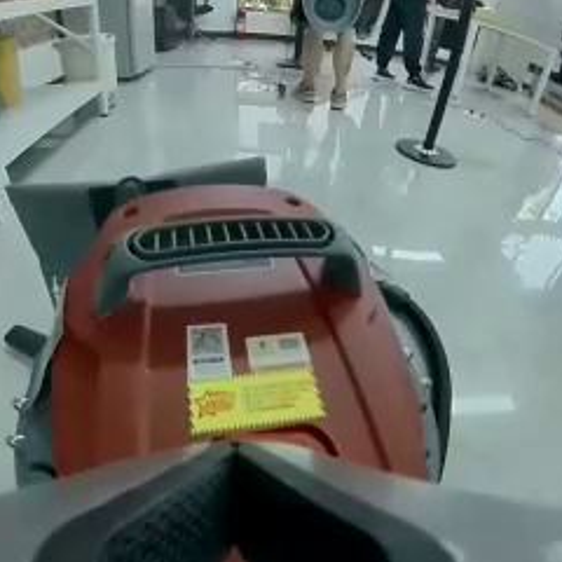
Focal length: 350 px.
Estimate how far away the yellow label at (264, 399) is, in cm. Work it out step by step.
Real size ~ 6.0 cm
Opposite edges: (188, 411), (320, 392)
Size in pixels = sqrt((320 - 188)**2 + (411 - 392)**2) = 133 px
Distance = focal length * real size / size in pixels = 350 * 6.0 / 133 = 15.8 cm
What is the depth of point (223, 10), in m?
4.219
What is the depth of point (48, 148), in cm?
137.2
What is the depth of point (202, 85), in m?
2.223
